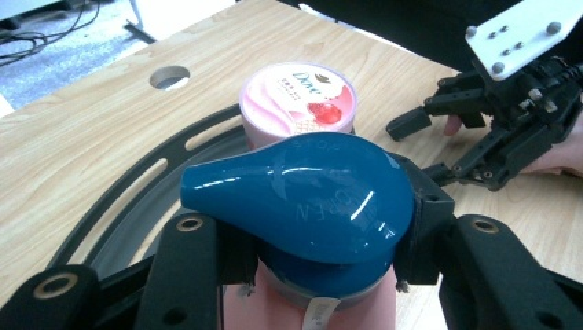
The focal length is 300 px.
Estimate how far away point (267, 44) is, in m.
0.42
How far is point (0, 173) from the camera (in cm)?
28.1
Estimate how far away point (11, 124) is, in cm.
32.3
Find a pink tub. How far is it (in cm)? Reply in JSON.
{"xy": [297, 103], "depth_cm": 23.7}
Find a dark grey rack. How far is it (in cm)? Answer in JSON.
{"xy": [131, 198], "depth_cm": 26.1}
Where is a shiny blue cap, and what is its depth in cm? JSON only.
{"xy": [303, 198], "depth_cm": 6.8}
